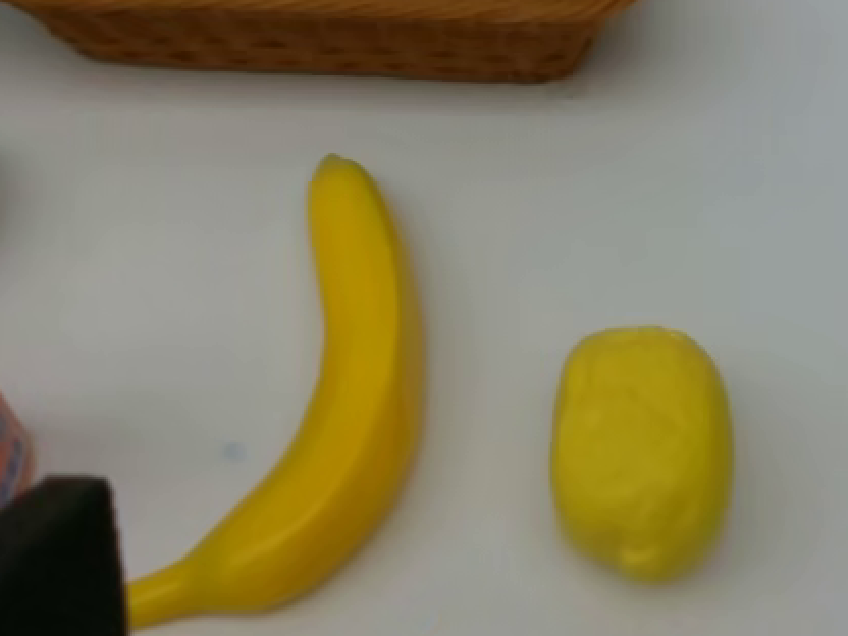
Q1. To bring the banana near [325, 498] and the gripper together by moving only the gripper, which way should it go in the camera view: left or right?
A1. left

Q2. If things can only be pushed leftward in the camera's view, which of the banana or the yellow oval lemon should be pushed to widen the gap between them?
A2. the banana

